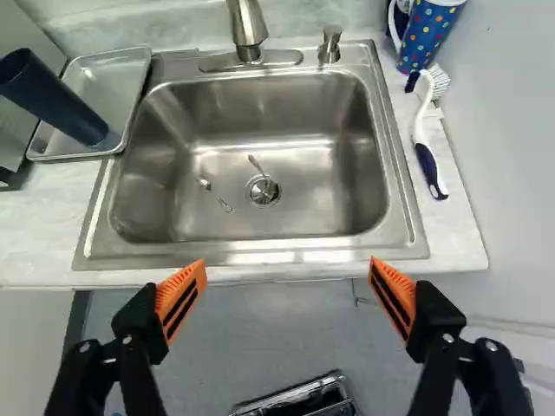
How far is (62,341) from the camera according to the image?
1089 mm

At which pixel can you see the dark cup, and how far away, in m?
(52,100), 0.358 m

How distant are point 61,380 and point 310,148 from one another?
2.203 feet

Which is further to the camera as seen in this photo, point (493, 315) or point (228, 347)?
point (228, 347)

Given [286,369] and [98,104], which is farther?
[286,369]

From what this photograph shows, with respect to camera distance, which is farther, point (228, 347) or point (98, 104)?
point (228, 347)

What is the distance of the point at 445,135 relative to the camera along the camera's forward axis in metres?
0.42

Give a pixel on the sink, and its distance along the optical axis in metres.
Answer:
(347, 198), 0.573 metres

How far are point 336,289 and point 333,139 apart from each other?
2.795 ft

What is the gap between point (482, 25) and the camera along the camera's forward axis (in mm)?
317

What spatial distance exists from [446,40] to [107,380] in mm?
671

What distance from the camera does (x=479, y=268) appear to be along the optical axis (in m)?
0.35

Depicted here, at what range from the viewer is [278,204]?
609 millimetres

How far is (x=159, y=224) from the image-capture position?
0.51 m

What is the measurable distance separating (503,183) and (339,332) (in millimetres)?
1046

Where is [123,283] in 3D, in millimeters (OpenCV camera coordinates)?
(-290, 120, 370)

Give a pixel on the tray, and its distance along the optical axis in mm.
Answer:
[101, 77], 531 mm

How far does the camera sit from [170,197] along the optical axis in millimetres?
556

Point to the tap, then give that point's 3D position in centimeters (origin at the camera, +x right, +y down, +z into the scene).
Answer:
[247, 22], at (-7.5, -38.6, 40.3)

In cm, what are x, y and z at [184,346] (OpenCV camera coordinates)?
(-54.9, 70.3, 112.2)

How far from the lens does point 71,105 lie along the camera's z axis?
15.25 inches
